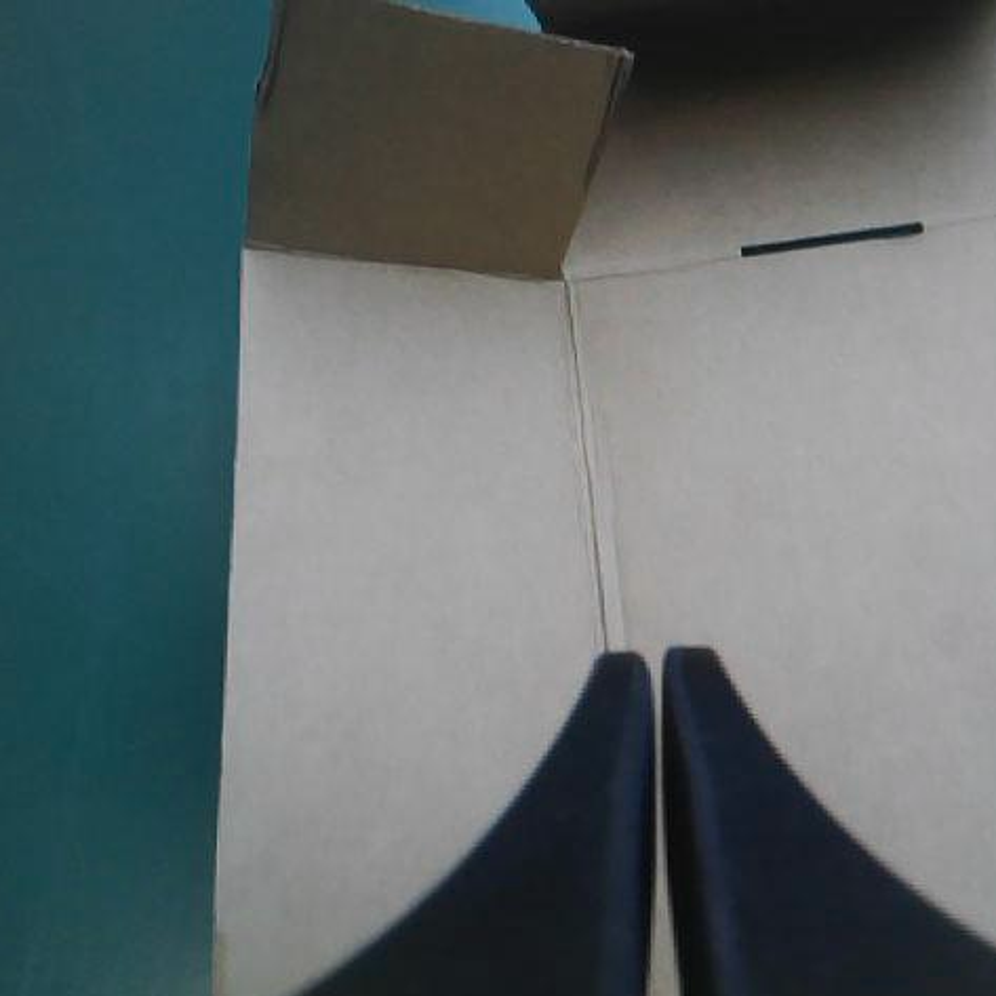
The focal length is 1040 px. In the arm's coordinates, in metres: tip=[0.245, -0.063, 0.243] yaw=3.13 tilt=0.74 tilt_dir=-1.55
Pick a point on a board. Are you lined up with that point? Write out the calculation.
Board: pixel (889, 527)
Where the gripper would land, going straight down: (681, 810)
Error right in the image ≈ 0.066 m
Error up in the image ≈ 0.079 m
Image right, in the arm's axes = (cos(yaw), sin(yaw)) = (cos(3.13), sin(3.13)) = (-1.000, 0.012)
Image up, in the arm's axes = (-sin(yaw), cos(yaw)) = (-0.012, -1.000)
Move = error right × image right + error up × image up = 0.066 × (-1.000, 0.012) + 0.079 × (-0.012, -1.000) = (-0.067, -0.078) m
Goal = tip + move = (0.245, -0.063) + (-0.067, -0.078) = (0.178, -0.141) m
Length of the move = √((-0.067)² + (-0.078)²) = 0.103 m
Lined up (within 0.02 m)? 0.103 ≥ 0.02, so no
